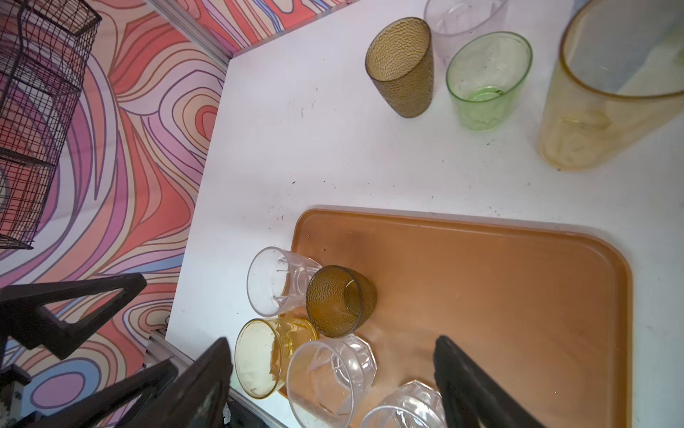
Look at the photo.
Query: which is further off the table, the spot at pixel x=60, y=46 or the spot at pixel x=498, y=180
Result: The spot at pixel x=60, y=46
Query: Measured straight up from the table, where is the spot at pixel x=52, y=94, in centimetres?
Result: 27.6 centimeters
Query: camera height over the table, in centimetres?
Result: 32.9 centimeters
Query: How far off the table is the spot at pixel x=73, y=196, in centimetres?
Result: 20.2 centimeters
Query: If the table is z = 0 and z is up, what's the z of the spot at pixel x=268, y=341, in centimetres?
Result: 7.8 centimeters
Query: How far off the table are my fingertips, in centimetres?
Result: 24.0 centimeters
